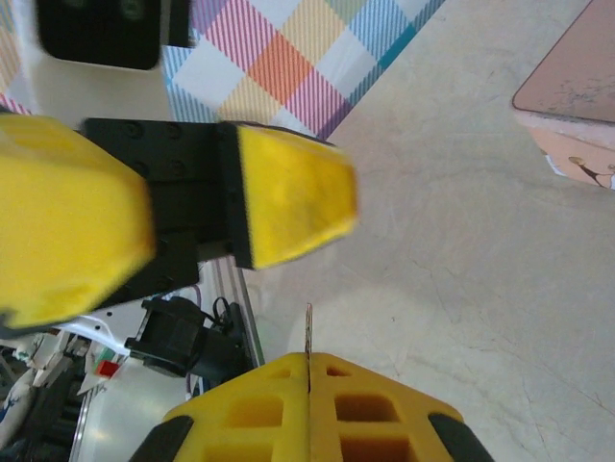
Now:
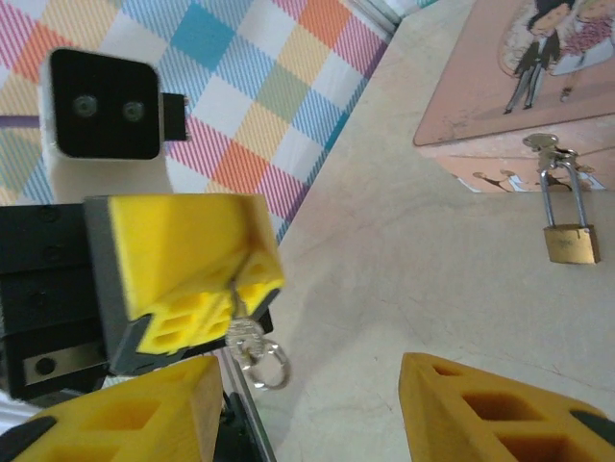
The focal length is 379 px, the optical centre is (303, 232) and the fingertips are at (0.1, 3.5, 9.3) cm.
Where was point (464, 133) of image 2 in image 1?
[588, 111]
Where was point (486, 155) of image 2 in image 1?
[604, 145]
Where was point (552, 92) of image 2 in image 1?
out of view
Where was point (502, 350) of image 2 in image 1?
[539, 359]
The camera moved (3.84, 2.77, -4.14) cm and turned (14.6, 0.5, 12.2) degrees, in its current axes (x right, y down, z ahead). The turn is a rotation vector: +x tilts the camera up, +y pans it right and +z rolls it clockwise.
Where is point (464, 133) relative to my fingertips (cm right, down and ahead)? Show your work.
Match in image 1: (588, 111)
Lens distortion: small
With the camera's turn undone = (588, 111) rotated by (-14.6, -0.5, -12.2) degrees = (545, 159)
Disparity in x = 545 - 464 = 81 px
Pixels from centre = 545 - 303 = 242 px
Depth = (focal length × move right - pixels from centre × move ahead) / disparity = (379 × 3.84 - 242 × (-4.14)) / 81 = (1455.36 - (-1001.88)) / 81 = 2457.24 / 81 = 30.3 cm
Right of the camera ≈ 13.1 cm
Down from the camera ≈ -8.0 cm
Offset = (right, down, depth) - fingertips = (13.1, -8.0, 30.3) - (0.1, 3.5, 9.3) = (13.0, -11.5, 21.0) cm
Between the fingers? no
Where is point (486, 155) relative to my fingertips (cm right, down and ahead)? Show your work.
Match in image 1: (604, 145)
Lens distortion: small
With the camera's turn undone = (604, 145) rotated by (-14.6, -0.5, -12.2) degrees = (572, 185)
Disparity in x = 572 - 486 = 86 px
Pixels from centre = 572 - 303 = 269 px
Depth = (focal length × move right - pixels from centre × move ahead) / disparity = (379 × 3.84 - 269 × (-4.14)) / 86 = (1455.36 - (-1113.66)) / 86 = 2569.02 / 86 = 29.9 cm
Right of the camera ≈ 14.6 cm
Down from the camera ≈ -6.1 cm
Offset = (right, down, depth) - fingertips = (14.6, -6.1, 29.9) - (0.1, 3.5, 9.3) = (14.5, -9.6, 20.6) cm
Between the fingers? no
